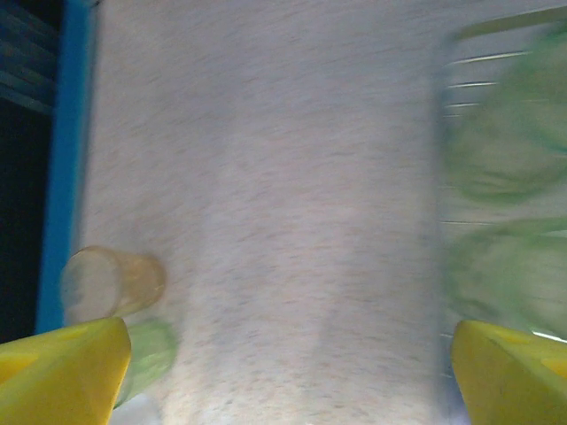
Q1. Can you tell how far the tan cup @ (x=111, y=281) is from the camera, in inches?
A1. 12.3 in

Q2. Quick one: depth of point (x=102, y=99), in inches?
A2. 17.6 in

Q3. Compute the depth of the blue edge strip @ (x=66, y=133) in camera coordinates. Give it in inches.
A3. 18.6 in

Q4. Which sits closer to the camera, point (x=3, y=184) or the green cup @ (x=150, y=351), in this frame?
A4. The green cup @ (x=150, y=351)

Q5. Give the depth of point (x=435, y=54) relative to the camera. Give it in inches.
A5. 12.8 in

